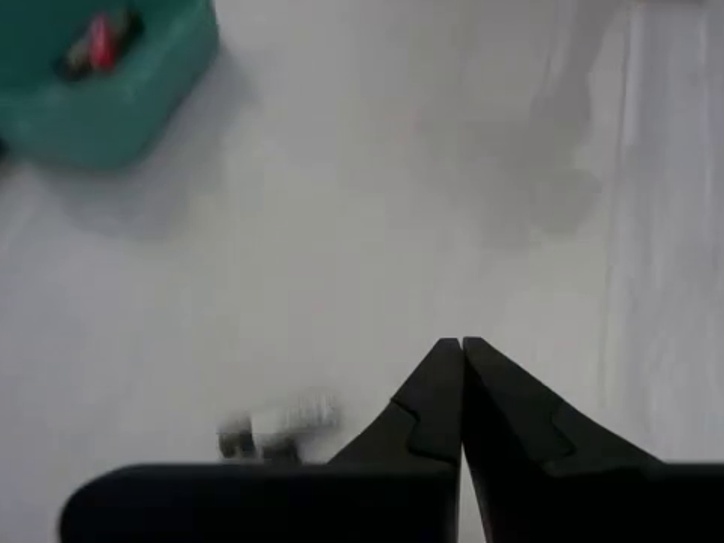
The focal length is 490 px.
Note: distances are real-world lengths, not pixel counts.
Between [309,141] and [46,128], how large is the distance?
0.131 metres

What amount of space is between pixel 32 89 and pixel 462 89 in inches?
10.45

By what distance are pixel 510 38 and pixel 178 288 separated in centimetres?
26.2

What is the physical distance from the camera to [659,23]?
31.3 centimetres

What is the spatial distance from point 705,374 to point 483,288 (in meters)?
0.107

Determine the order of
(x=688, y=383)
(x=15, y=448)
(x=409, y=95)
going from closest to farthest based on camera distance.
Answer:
1. (x=688, y=383)
2. (x=15, y=448)
3. (x=409, y=95)

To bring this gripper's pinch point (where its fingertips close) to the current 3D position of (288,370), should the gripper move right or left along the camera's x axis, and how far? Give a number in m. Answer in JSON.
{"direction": "left", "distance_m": 0.055}

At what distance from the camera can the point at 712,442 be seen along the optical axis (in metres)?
0.190

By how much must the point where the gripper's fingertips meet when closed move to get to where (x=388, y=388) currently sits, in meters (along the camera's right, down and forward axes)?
(-0.009, 0.033, 0.112)

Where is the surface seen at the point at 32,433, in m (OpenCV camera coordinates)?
(-0.146, 0.072, 0.231)

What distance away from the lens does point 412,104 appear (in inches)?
11.85

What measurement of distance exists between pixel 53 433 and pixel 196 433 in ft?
0.213

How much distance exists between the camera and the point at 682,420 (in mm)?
196

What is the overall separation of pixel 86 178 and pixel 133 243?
2.38 inches

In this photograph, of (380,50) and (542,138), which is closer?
(542,138)

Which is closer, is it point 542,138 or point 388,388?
point 388,388

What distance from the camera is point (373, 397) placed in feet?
0.717

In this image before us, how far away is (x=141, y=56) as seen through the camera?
13.45 inches

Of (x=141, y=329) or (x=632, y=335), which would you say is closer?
(x=632, y=335)

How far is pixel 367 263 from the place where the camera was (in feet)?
0.827

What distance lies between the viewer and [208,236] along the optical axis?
0.271 m

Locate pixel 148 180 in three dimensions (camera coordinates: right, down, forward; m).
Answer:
(-0.122, -0.053, 0.295)

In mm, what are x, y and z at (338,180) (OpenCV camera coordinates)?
(-12, -52, 280)

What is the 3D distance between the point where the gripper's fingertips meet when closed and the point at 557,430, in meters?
0.046

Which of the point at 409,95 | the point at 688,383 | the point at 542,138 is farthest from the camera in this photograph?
the point at 409,95

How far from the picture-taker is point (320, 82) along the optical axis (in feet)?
1.048

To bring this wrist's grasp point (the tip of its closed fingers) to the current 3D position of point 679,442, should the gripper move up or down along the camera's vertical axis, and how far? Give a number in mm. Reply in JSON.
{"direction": "down", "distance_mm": 53}
